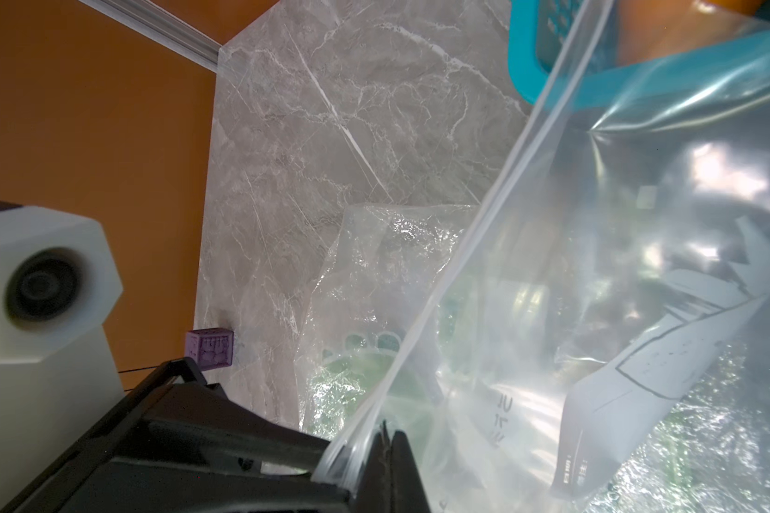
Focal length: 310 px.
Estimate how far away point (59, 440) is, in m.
0.105
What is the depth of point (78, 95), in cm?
52.2
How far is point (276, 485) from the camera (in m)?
0.094
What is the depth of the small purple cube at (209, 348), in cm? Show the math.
Physical size ≈ 6.3 cm
Edges: (209, 328), (209, 369)
Size in the image = 369 - 328 = 41 px
Distance from the camera = focal length * physical size / size in the image = 310 * 6.3 / 41 = 47.6 cm
